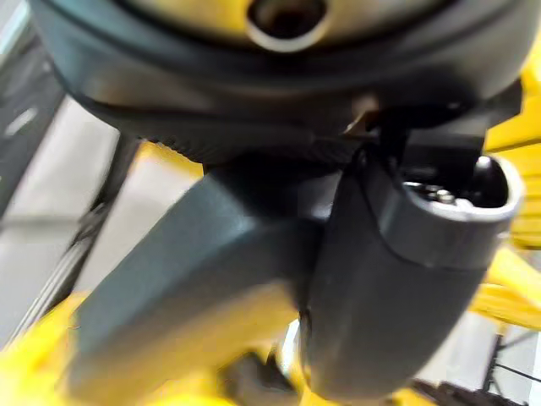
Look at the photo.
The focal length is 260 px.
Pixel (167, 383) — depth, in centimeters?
around 14 centimeters
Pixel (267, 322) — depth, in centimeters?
around 11 centimeters
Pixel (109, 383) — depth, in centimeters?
around 13 centimeters
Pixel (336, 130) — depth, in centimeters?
around 6 centimeters
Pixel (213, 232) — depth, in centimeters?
around 9 centimeters
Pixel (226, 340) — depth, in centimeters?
around 12 centimeters
